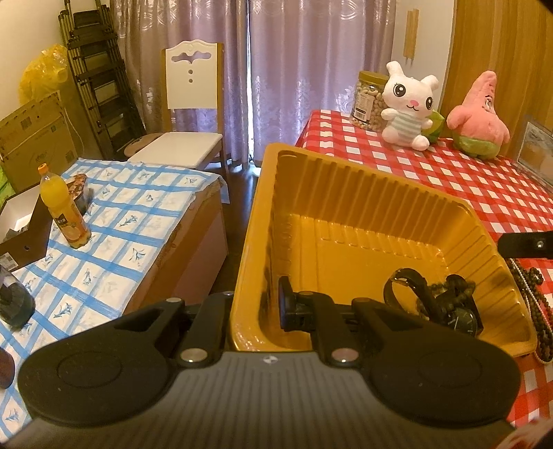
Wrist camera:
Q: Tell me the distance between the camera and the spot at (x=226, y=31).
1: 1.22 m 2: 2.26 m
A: 1
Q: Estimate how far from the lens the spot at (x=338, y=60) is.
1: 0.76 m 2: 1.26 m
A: 2
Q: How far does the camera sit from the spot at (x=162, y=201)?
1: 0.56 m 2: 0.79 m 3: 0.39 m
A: 2
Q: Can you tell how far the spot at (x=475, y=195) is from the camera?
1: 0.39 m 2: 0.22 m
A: 1
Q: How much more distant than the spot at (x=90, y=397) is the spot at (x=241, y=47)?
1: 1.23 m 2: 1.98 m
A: 1
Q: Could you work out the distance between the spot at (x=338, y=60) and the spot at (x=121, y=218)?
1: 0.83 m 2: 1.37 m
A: 2
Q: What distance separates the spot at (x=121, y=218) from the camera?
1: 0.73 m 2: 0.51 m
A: 1
